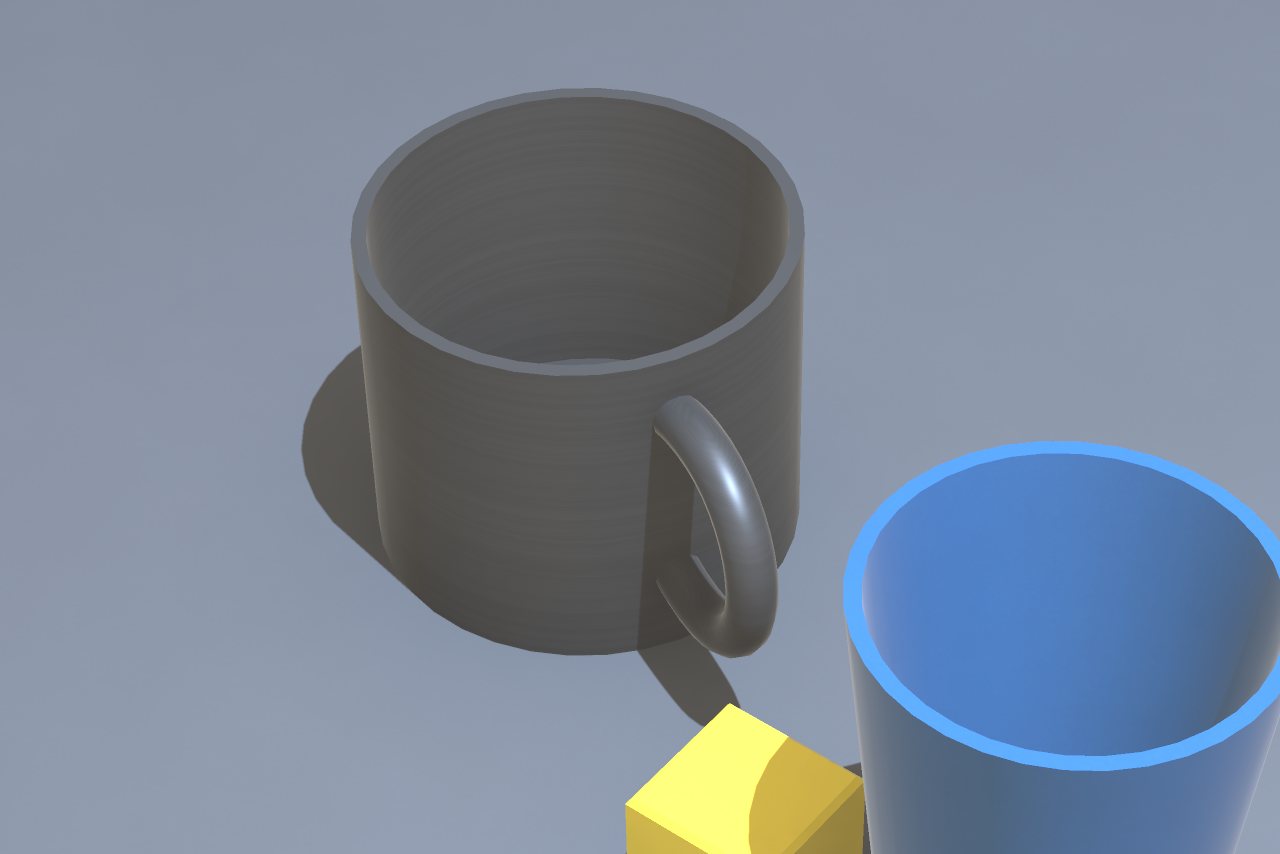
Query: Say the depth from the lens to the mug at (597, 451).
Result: About 62.7 centimetres
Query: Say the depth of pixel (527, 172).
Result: About 68.8 centimetres
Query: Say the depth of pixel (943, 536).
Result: About 55.2 centimetres
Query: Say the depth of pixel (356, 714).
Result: About 65.4 centimetres
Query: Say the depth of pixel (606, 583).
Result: About 65.1 centimetres
